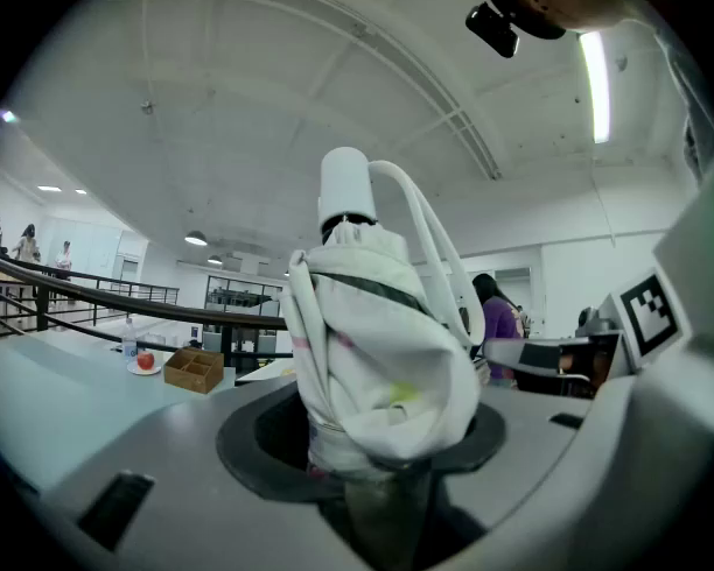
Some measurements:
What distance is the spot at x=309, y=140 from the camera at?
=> 2339 millimetres.
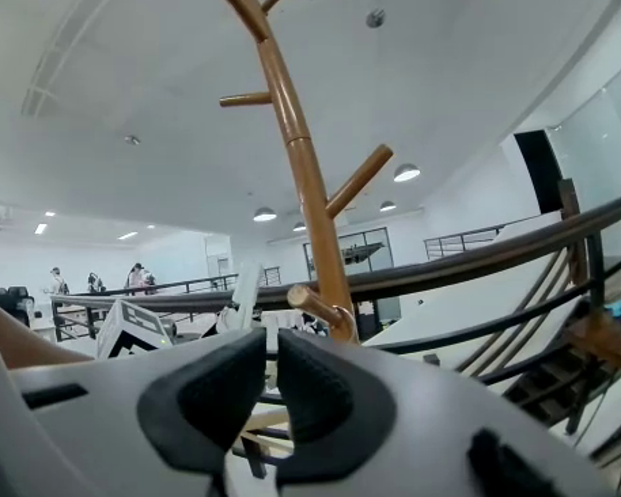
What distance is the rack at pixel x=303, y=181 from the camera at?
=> 221 millimetres.
